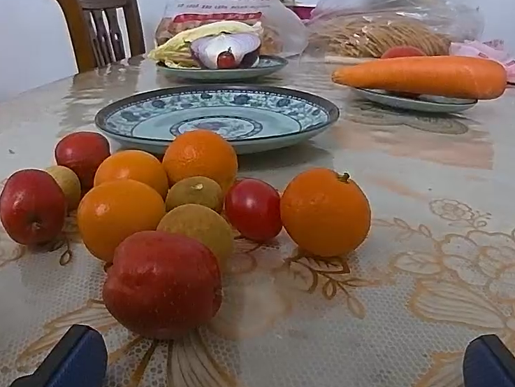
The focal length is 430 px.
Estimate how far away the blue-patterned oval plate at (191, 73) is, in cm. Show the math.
Actual size ≈ 14.5 cm
Edge pixels: (167, 75), (286, 66)
Size in pixels = √((286 - 167)² + (75 - 66)²) = 119 px
Depth = focal length × actual size / size in pixels = 430 × 14.5 / 119 = 52.4 cm
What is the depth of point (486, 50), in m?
0.689
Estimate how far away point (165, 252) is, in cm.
11.2
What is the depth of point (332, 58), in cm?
71.4
